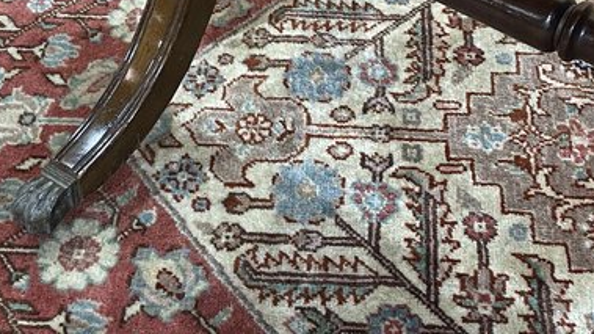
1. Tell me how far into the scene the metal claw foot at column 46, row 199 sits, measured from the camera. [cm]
roughly 117.5 cm
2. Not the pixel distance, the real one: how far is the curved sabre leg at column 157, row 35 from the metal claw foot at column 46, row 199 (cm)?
roughly 14.8 cm
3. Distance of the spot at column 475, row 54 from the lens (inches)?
roughly 52.5 in
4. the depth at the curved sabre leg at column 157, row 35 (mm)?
roughly 1234 mm
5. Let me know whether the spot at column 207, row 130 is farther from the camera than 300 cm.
no
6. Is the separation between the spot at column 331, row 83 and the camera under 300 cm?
yes
